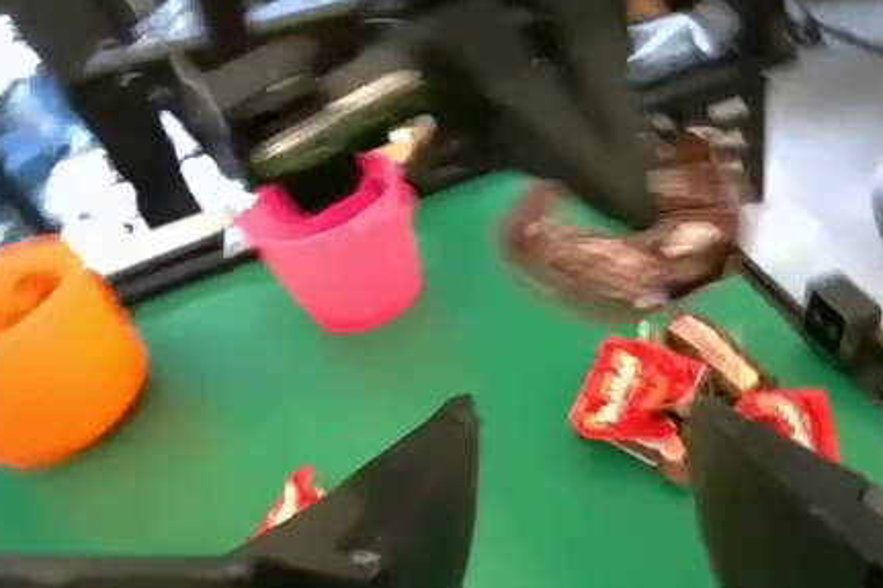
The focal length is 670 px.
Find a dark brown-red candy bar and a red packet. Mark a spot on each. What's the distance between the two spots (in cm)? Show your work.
Dark brown-red candy bar: pixel (697, 339), depth ≈ 47.5 cm
Red packet: pixel (791, 410), depth ≈ 42.5 cm
Difference in the image plane ≈ 6.5 cm
Depth difference = 47.5 - 42.5 = 5.0 cm
Distance = √(difference in the image plane² + depth difference²) = √(6.5² + 5.0²) = 8.2 cm
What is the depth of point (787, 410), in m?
0.424
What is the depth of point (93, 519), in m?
0.516
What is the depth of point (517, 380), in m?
0.531
